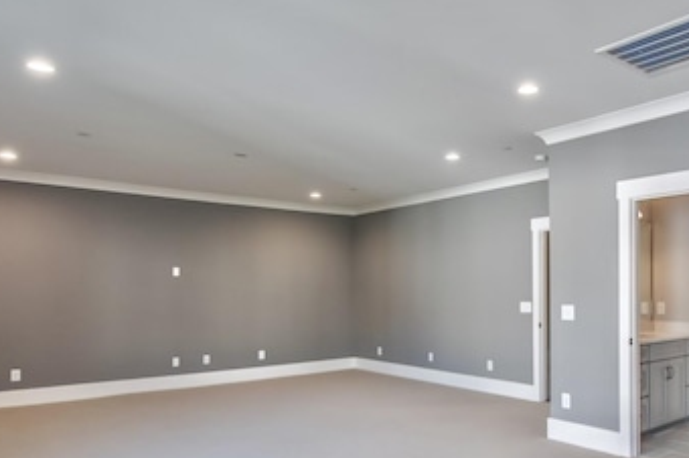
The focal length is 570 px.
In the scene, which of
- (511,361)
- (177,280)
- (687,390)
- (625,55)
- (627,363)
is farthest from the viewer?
(177,280)

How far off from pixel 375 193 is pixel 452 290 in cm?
178

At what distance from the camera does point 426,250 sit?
8228mm

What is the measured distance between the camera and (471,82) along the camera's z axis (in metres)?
3.91

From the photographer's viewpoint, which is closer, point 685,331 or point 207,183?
point 685,331

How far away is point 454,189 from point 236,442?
14.4 ft

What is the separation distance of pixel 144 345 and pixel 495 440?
5.08 metres

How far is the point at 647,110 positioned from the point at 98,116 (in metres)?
4.35

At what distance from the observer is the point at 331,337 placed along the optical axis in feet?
31.0

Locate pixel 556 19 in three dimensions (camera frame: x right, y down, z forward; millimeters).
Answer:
(1123, -1088, 2994)

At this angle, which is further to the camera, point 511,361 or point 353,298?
point 353,298

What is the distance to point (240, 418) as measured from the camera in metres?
5.99

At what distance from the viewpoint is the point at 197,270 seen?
8.46m

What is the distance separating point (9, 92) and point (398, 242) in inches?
214

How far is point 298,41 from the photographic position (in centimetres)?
343

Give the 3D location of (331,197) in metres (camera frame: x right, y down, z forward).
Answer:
(-0.14, -0.43, 8.69)

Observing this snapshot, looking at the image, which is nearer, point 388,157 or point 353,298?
point 388,157

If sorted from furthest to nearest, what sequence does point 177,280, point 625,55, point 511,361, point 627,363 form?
point 177,280, point 511,361, point 627,363, point 625,55

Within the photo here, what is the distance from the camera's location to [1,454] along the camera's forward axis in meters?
4.98

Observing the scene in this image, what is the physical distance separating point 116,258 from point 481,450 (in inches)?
216

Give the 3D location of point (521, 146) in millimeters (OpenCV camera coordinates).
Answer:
(1767, -796, 5545)

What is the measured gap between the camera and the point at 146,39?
352cm

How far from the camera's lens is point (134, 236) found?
8.08 metres
